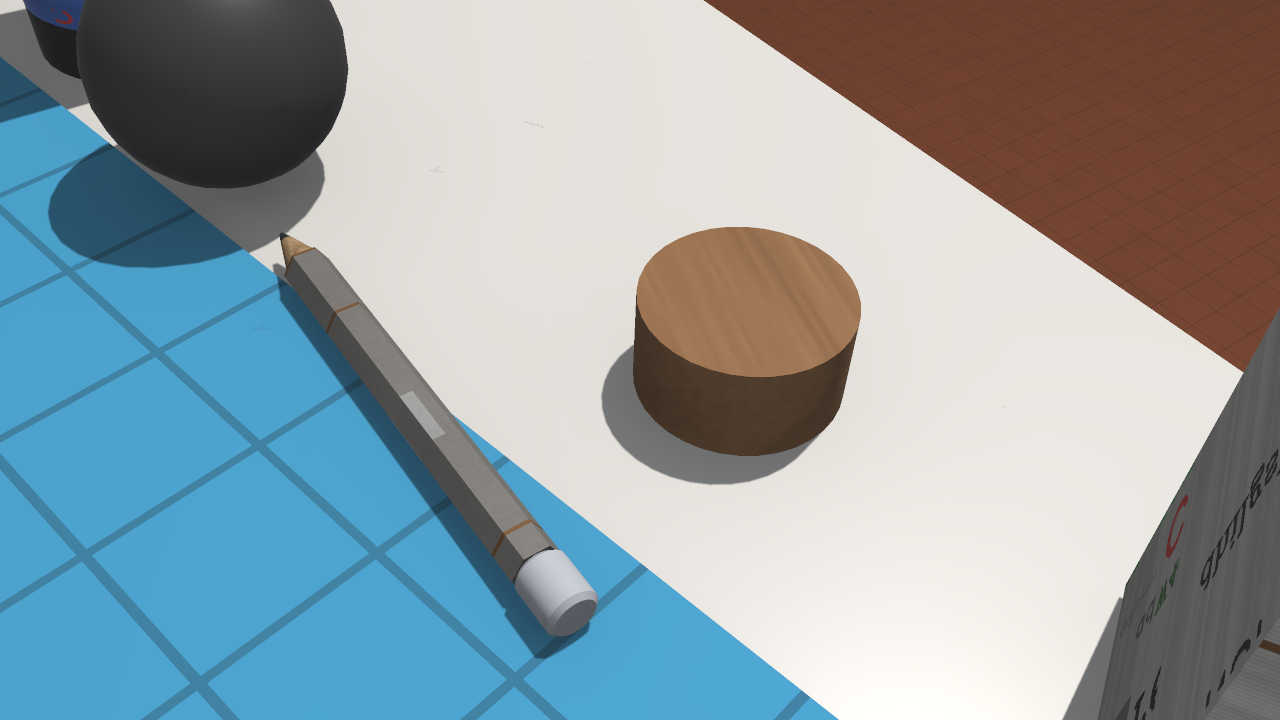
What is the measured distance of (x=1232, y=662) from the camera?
124mm

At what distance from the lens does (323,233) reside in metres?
0.272

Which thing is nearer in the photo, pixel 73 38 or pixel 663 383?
pixel 663 383

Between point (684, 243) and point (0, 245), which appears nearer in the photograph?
point (684, 243)

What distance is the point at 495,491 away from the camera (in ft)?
0.678

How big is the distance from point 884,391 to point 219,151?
14.7 centimetres

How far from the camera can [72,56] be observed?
1.013 ft

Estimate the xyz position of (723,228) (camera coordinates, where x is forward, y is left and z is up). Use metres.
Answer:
(0.244, -0.017, 0.027)

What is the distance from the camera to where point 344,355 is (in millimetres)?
235

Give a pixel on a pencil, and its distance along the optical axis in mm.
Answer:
(443, 446), 213 mm

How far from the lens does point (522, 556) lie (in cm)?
19.7

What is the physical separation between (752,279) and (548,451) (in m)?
0.052

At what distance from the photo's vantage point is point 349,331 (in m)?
0.234

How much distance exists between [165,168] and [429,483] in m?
0.098

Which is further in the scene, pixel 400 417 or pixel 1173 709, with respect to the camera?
pixel 400 417

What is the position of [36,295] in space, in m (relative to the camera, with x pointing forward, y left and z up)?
(0.252, 0.127, 0.014)

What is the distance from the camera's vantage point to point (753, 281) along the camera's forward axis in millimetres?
232

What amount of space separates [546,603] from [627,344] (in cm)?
7.3
